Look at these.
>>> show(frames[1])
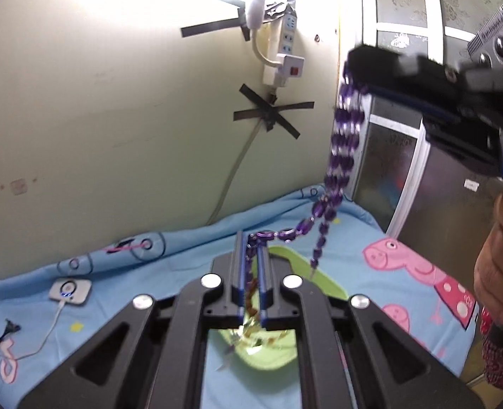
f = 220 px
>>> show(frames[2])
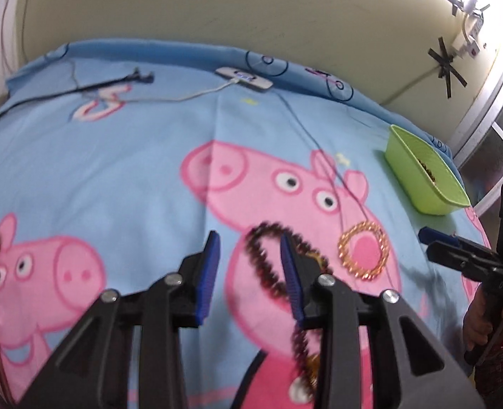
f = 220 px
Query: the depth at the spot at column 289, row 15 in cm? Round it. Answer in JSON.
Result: {"answer_cm": 27}
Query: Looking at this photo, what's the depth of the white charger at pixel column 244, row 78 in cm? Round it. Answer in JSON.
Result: {"answer_cm": 32}
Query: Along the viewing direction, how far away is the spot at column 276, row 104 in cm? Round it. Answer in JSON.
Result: {"answer_cm": 31}
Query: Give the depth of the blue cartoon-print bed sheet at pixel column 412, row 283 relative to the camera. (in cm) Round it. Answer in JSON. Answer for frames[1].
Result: {"answer_cm": 33}
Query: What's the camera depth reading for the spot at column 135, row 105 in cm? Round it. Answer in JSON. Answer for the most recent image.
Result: {"answer_cm": 22}
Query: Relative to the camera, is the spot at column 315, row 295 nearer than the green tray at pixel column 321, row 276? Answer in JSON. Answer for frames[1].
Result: {"answer": true}
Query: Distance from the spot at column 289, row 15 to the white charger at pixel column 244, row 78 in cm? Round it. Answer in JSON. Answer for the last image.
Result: {"answer_cm": 15}
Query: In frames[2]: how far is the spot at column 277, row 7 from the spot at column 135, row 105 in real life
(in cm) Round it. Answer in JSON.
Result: {"answer_cm": 29}
